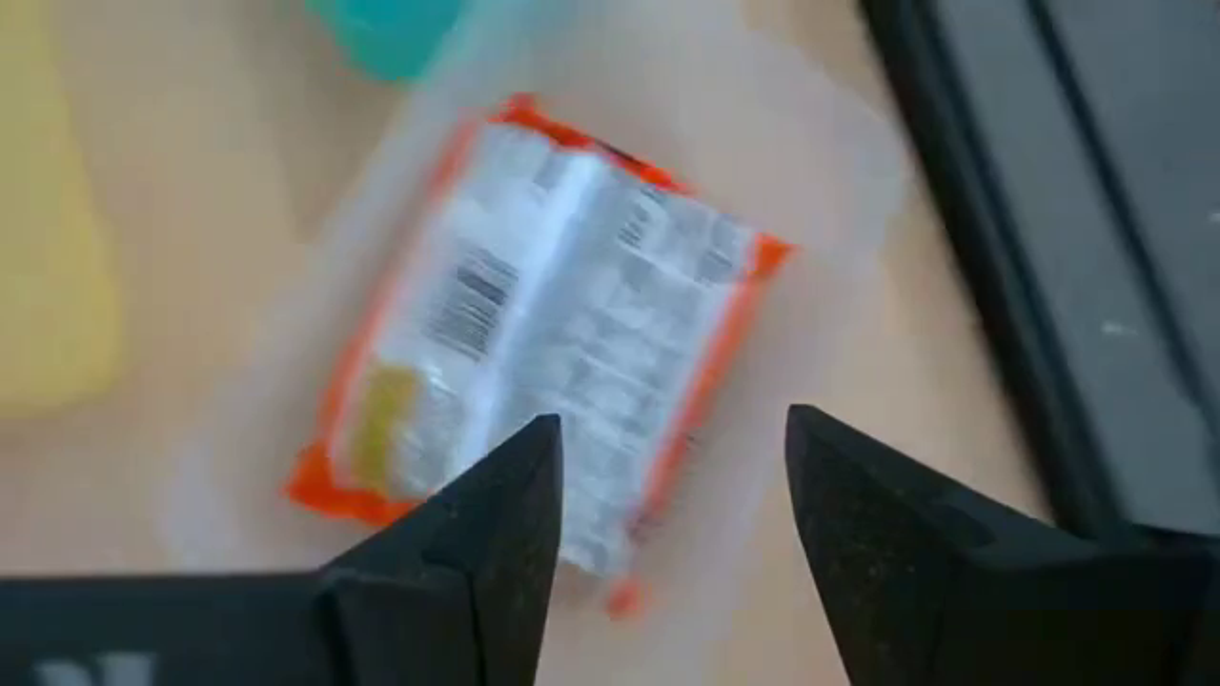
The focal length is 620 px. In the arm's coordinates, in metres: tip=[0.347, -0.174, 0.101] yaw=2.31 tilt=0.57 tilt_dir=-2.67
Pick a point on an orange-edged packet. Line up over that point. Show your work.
Orange-edged packet: pixel (544, 372)
Going straight down, the gripper lands at: (608, 456)
Error right in the image ≈ -0.018 m
Error up in the image ≈ 0.023 m
Image right, in the arm's axes = (cos(yaw), sin(yaw)) = (cos(2.31), sin(2.31)) = (-0.674, 0.739)
Image up, in the arm's axes = (-sin(yaw), cos(yaw)) = (-0.739, -0.674)
Move = error right * image right + error up * image up = -0.018 * (-0.674, 0.739) + 0.023 * (-0.739, -0.674) = (-0.005, -0.029) m
Target = tip + move = (0.347, -0.174) + (-0.005, -0.029) = (0.342, -0.203) m
Distance to move = sqrt((-0.005)^2 + (-0.029)^2) = 0.029 m
Already lined up (within 0.02 m)? 0.029 >= 0.02, so no
